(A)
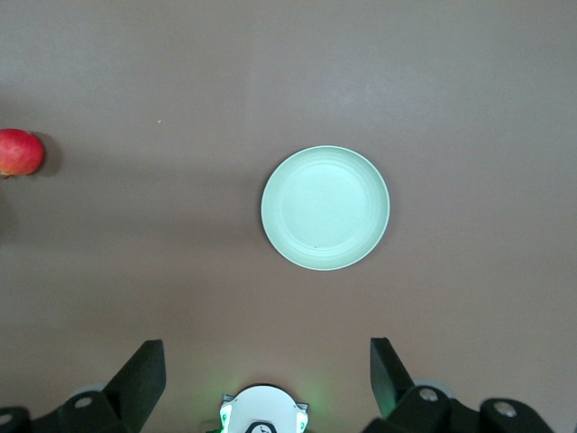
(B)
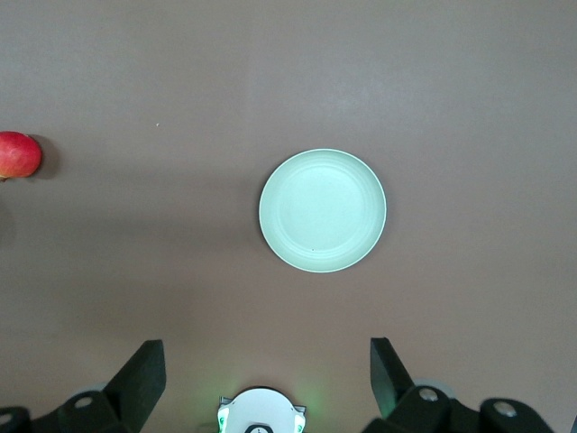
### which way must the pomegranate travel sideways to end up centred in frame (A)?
right

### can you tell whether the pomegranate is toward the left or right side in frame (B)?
left

